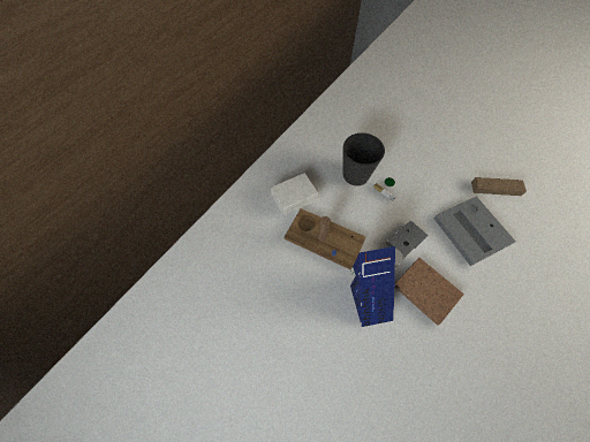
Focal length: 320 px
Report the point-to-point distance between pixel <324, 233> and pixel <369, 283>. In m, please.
0.108

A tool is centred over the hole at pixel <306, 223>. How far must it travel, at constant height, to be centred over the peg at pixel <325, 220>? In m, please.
0.038

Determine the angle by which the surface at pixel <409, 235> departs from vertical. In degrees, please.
89

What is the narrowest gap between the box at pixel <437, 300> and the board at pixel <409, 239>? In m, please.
0.015

